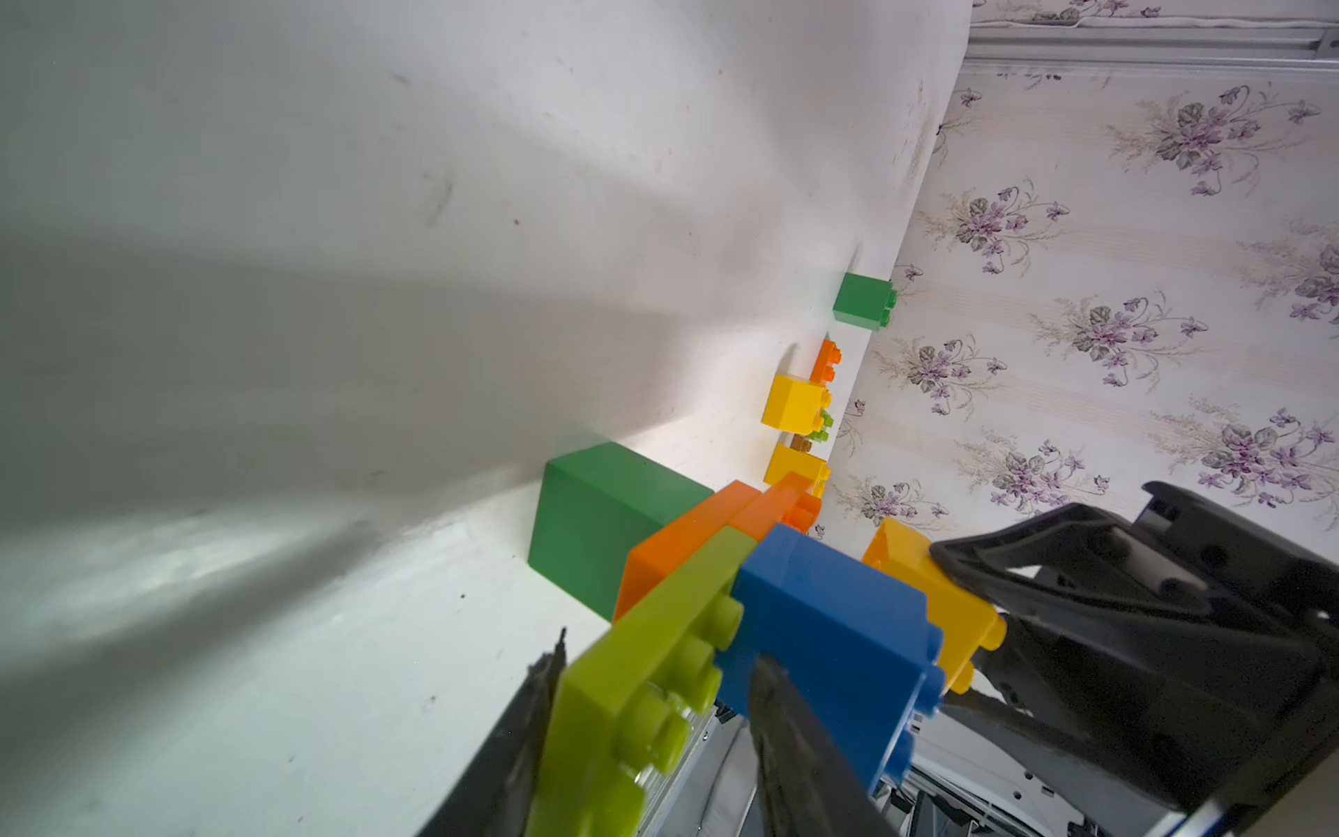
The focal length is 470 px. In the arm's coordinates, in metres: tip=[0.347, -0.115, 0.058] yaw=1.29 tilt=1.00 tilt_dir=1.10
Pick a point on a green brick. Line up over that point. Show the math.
Green brick: pixel (601, 523)
Going straight down, the gripper lands at: (486, 553)
Error right in the picture: about 0.021 m
Error up in the picture: about 0.002 m
Picture right, in the arm's axes = (cos(yaw), sin(yaw)) = (cos(1.29), sin(1.29)) = (0.277, 0.961)
Picture up, in the arm's axes = (-sin(yaw), cos(yaw)) = (-0.961, 0.277)
Move = error right * picture right + error up * picture up = 0.021 * (0.277, 0.961) + 0.002 * (-0.961, 0.277) = (0.004, 0.021) m
Goal = tip + move = (0.347, -0.115) + (0.004, 0.021) = (0.351, -0.094) m
Length of the move = sqrt(0.004^2 + 0.021^2) = 0.021 m
Lined up before the move (within 0.02 m)? 0.021 >= 0.02, so no
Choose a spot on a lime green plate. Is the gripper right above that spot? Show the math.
Lime green plate: pixel (653, 673)
Going straight down, the gripper lands at: (486, 553)
Error right in the picture: about -0.012 m (measured in the arm's xy plane; from this camera angle, the point appears right of the landing spot)
Error up in the picture: about 0.027 m (measured in the arm's xy plane; from this camera angle, the point appears below the landing spot)
Picture right, in the arm's axes = (cos(yaw), sin(yaw)) = (cos(1.29), sin(1.29)) = (0.277, 0.961)
Picture up, in the arm's axes = (-sin(yaw), cos(yaw)) = (-0.961, 0.277)
Move = error right * picture right + error up * picture up = -0.012 * (0.277, 0.961) + 0.027 * (-0.961, 0.277) = (-0.029, -0.004) m
Goal = tip + move = (0.347, -0.115) + (-0.029, -0.004) = (0.318, -0.119) m
Length of the move = sqrt((-0.029)^2 + (-0.004)^2) = 0.029 m
Lined up (within 0.02 m)? 0.029 >= 0.02, so no
